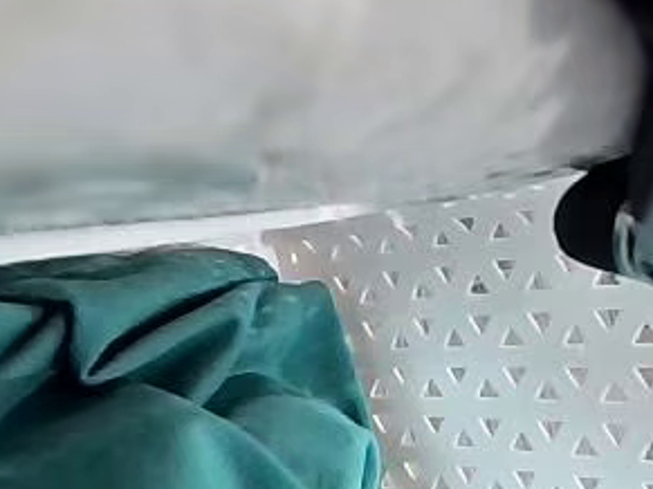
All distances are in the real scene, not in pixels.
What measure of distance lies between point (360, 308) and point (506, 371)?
52 mm

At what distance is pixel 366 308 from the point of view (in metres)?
0.21

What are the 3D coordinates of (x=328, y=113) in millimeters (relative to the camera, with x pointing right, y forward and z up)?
(0, 64, 12)

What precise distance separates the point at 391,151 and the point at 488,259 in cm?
11.9

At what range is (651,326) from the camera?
0.15 metres

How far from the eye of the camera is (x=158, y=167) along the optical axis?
0.06 metres

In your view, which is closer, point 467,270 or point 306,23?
point 306,23

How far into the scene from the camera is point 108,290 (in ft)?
0.36

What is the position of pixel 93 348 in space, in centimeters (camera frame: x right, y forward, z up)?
(-3.5, 10.8, -1.6)

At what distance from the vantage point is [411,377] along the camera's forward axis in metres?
0.20

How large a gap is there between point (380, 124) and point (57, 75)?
0.03 m

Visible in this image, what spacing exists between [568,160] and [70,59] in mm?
52

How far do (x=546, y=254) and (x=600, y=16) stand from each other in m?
0.12

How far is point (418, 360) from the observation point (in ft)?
0.65

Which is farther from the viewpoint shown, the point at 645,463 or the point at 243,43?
the point at 645,463

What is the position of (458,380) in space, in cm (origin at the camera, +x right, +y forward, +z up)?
(3.8, 19.2, -3.9)

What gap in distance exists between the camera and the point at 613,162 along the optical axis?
0.265ft

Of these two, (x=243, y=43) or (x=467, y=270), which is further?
(x=467, y=270)

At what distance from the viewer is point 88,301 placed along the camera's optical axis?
0.11 meters

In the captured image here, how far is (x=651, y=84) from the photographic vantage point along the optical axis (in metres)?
0.06
